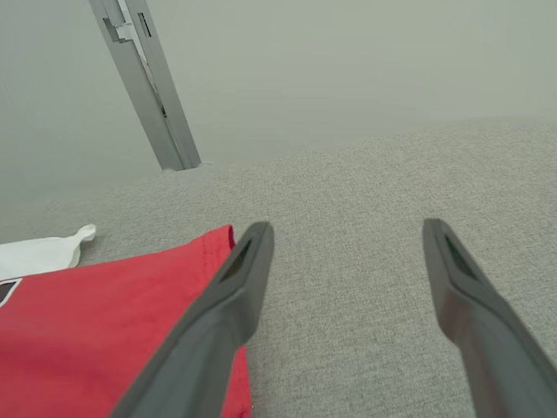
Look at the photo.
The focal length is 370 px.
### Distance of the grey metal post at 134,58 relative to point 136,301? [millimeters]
Best guess: 528 mm.

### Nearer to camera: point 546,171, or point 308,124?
Going with point 546,171.

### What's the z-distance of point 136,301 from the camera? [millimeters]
I'd say 215 mm.

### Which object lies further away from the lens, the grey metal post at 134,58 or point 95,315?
The grey metal post at 134,58 is farther.

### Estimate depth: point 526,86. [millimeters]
The camera is 644 mm from point 526,86.

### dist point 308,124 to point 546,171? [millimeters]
They're about 454 mm apart.

